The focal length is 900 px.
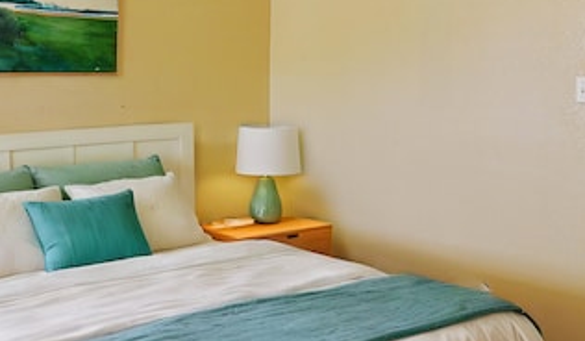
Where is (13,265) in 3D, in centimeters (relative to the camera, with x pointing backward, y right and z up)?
(-360, -112, -38)

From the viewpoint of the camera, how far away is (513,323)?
3.23 metres

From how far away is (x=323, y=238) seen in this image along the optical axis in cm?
497

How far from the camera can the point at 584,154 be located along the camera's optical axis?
3807 mm

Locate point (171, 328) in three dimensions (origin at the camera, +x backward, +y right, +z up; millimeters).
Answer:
(-2907, -391, -509)

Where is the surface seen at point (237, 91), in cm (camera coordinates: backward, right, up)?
(-515, -32, 45)

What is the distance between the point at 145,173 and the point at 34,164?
548mm

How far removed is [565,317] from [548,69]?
1.07m

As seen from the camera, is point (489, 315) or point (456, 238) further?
point (456, 238)

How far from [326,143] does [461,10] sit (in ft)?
3.84

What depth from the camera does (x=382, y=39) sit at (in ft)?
15.1

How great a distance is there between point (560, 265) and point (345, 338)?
146 centimetres

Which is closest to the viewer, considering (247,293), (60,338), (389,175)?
(60,338)

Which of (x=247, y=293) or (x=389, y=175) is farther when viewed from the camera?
(x=389, y=175)

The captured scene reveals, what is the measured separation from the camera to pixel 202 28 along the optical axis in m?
4.93

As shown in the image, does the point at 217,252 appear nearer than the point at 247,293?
No

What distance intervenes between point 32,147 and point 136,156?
59 centimetres

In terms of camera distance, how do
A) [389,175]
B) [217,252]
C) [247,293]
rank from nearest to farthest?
[247,293] → [217,252] → [389,175]

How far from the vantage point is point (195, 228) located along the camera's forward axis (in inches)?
171

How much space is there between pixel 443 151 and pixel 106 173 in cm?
163

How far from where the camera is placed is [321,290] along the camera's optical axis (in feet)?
11.2

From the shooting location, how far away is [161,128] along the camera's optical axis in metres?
4.77

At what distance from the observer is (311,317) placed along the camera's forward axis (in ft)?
10.1
